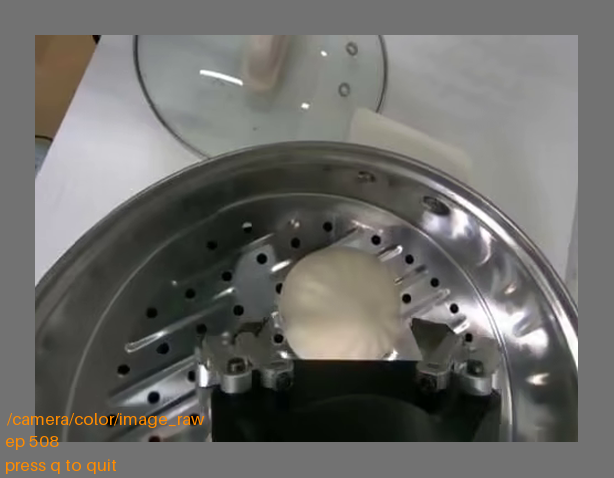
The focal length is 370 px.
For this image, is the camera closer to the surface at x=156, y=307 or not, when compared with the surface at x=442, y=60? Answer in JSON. {"answer": true}
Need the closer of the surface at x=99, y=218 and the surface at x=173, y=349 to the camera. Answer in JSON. {"answer": "surface at x=173, y=349"}
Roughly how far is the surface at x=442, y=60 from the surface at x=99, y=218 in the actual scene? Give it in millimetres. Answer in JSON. {"answer_mm": 438}
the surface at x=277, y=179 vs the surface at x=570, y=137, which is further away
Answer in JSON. {"answer": "surface at x=570, y=137"}
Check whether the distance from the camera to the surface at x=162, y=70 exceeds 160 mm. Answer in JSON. {"answer": true}
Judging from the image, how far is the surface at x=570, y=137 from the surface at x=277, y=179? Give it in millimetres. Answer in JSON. {"answer_mm": 439}
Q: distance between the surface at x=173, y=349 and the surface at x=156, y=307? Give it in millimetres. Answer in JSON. {"answer_mm": 30}
